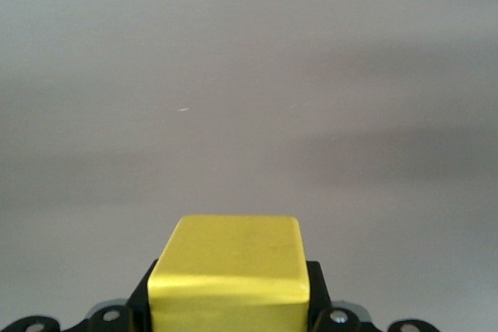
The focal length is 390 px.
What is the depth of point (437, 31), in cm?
35.6
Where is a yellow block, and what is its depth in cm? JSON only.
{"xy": [229, 280], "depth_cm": 12.1}
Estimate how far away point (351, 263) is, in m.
0.449
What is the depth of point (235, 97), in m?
0.380
